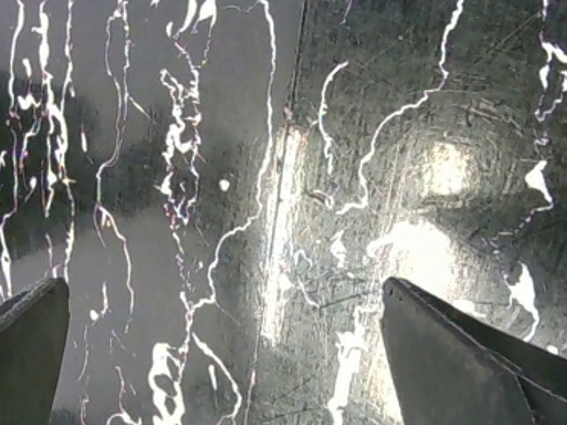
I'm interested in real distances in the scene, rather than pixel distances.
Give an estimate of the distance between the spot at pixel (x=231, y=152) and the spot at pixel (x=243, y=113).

1.7 cm

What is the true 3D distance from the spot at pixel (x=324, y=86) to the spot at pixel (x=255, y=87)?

3.2 cm

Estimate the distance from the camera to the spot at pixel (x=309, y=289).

23.5 cm

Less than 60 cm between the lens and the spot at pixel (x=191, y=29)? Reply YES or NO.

YES

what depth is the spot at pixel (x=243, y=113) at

24.5 cm

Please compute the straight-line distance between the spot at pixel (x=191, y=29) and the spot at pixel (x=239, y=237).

9.2 cm

